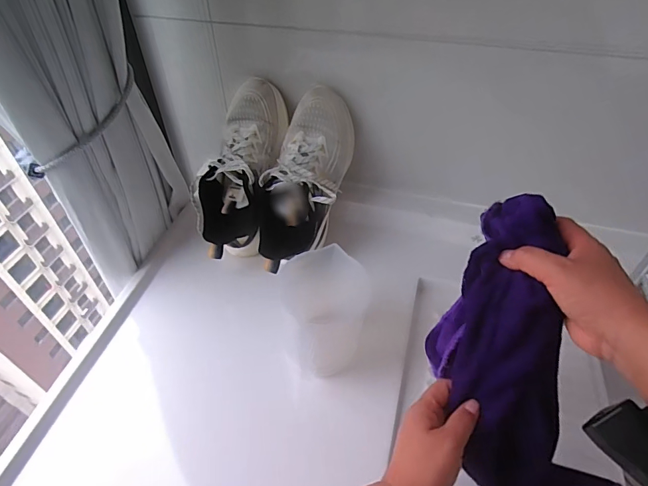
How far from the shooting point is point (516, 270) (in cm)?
35.4

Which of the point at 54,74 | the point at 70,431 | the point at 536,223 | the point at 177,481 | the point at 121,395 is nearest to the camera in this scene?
the point at 536,223

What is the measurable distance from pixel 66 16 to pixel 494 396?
1.862 feet

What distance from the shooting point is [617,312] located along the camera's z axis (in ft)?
0.959

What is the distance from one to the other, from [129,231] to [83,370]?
0.691 feet

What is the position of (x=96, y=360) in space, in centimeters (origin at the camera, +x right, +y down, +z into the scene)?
(-32.7, 16.8, 57.1)

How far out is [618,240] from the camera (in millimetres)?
691

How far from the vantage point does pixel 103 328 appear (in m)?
0.596

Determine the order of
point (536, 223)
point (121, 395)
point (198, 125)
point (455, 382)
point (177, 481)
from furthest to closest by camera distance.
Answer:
point (198, 125), point (177, 481), point (121, 395), point (455, 382), point (536, 223)

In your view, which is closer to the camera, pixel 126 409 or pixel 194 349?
pixel 126 409

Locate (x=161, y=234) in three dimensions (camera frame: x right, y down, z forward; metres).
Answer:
(-0.291, -0.015, 0.718)

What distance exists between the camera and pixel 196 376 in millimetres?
706

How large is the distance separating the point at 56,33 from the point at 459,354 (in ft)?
1.705

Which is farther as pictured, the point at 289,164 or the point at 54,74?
the point at 289,164

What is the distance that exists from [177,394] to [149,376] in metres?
0.062

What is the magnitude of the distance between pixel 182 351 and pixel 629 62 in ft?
2.695

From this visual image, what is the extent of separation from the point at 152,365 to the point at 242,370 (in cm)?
16.3

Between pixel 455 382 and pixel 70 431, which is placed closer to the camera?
pixel 455 382

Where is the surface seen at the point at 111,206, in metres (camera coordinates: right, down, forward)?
(-0.306, -0.053, 0.572)

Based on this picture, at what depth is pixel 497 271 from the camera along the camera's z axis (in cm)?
36.5

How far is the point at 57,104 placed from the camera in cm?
45.2

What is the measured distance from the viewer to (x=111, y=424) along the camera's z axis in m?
0.586

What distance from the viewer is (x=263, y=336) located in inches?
30.48
